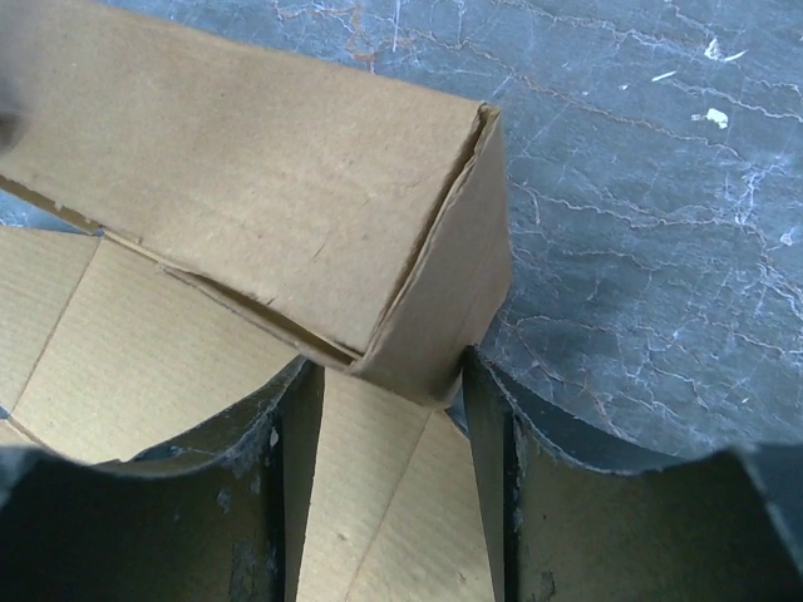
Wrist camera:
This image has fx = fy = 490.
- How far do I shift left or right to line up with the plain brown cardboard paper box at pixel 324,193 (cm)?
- 1.2 centimetres left
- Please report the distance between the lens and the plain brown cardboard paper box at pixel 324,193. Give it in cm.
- Approximately 9.1 centimetres
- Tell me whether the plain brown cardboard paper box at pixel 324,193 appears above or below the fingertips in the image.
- Above
